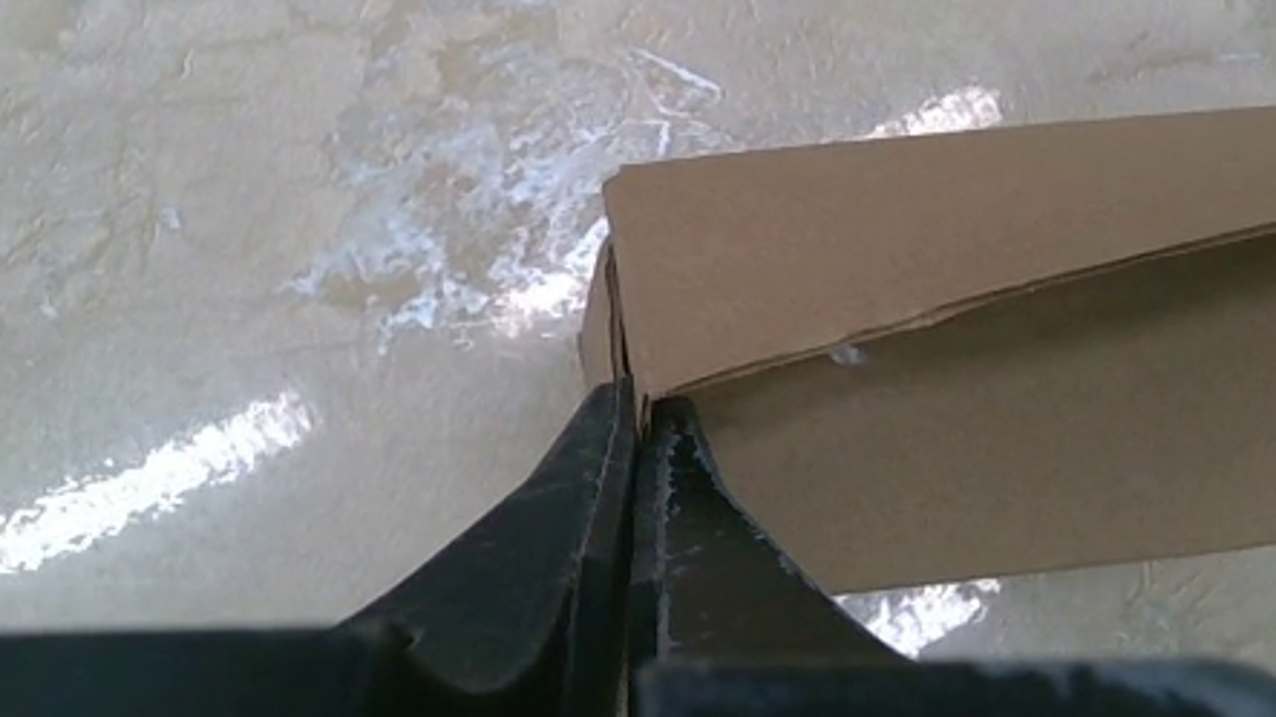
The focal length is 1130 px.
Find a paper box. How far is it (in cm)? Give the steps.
Position in the image: (1012, 349)
Edges: (1086, 125), (1129, 561)
Apparent size = sqrt((1129 - 1086)^2 + (561 - 125)^2) = 438 px
Physical size: about 6.0 cm
Distance = focal length * physical size / apparent size = 1130 * 6.0 / 438 = 15.5 cm
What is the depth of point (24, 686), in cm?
3.3
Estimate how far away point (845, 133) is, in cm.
25.6
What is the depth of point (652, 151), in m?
0.25
